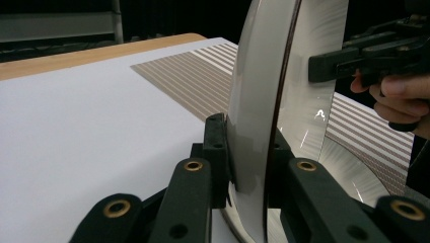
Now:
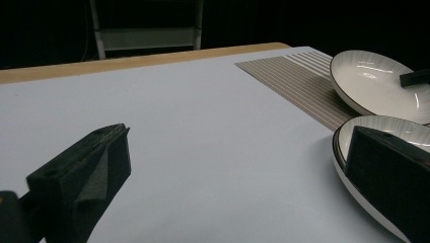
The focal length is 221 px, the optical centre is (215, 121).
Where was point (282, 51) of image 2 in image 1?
[192, 45]
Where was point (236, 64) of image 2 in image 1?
[133, 66]
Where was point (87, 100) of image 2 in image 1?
out of view
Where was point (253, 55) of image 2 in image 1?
[156, 52]
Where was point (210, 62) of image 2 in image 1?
[99, 66]
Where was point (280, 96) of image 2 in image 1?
[177, 104]
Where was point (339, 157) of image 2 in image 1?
hidden
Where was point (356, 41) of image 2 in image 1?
hidden
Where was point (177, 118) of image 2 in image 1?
[30, 157]
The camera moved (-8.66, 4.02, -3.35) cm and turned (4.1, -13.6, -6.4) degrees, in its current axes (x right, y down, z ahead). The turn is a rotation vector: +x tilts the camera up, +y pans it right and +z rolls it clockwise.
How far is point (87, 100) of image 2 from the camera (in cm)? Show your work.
In image 1: out of view, so can't triangulate
Depth by eye ≈ 30.3 cm
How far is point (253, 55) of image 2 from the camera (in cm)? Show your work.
In image 1: (156, 52)
Lens distortion: small
With the camera's turn undone = (156, 52) rotated by (-4.1, 13.6, 6.4) degrees = (217, 68)
Shift in x = 217 - 253 = -36 px
Pixels from centre = 217 - 215 = 2 px
Depth = (focal length · move right - pixels from centre · move ahead) / shift = (221 · (-8.66) - 2 · (-3.35)) / (-36) = (-1913.86 - (-6.7)) / (-36) = -1907.16 / (-36) = 53.0 cm
